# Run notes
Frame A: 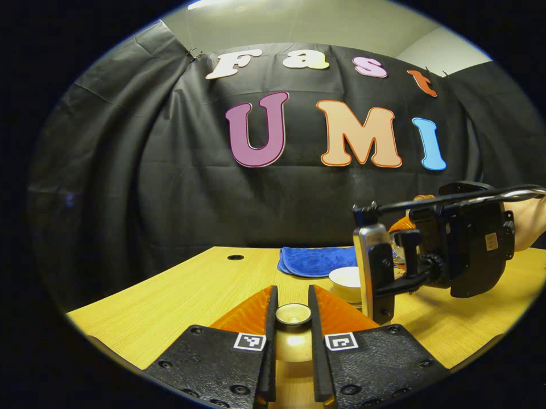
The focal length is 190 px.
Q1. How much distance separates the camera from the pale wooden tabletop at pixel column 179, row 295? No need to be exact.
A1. 25 cm

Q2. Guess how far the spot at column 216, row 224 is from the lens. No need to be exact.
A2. 69 cm

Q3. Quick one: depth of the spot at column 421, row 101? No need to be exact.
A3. 53 cm

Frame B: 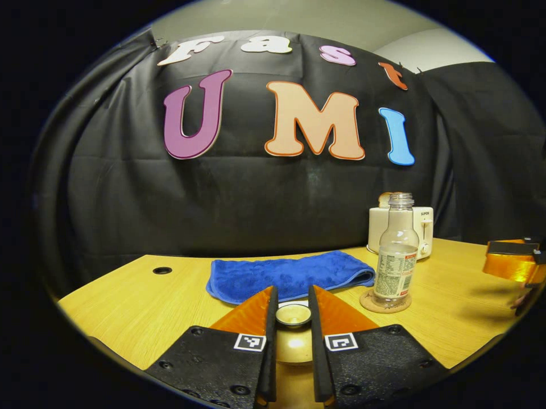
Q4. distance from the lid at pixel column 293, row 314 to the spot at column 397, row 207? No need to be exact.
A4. 20 cm

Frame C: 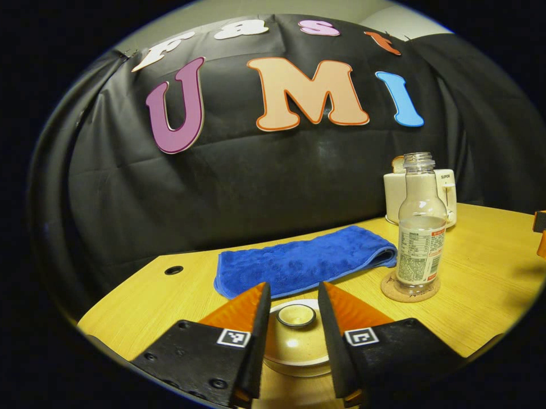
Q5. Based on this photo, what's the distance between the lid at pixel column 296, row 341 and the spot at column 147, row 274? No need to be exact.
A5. 41 cm

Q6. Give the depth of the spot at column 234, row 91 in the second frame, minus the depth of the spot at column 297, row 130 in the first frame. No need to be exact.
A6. -13 cm

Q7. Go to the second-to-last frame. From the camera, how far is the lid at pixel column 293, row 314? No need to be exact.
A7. 10 cm

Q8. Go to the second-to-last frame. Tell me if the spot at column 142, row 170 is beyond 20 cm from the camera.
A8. yes

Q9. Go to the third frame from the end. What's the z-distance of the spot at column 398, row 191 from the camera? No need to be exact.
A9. 57 cm

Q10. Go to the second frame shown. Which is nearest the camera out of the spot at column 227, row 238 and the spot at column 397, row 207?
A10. the spot at column 397, row 207

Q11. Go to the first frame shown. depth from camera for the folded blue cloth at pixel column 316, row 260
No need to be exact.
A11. 41 cm

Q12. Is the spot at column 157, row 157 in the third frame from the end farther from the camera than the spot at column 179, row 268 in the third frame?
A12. yes

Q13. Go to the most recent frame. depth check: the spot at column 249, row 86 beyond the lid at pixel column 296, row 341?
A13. yes

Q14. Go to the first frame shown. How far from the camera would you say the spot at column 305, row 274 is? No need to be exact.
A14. 36 cm

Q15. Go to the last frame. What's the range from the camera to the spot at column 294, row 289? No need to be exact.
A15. 23 cm

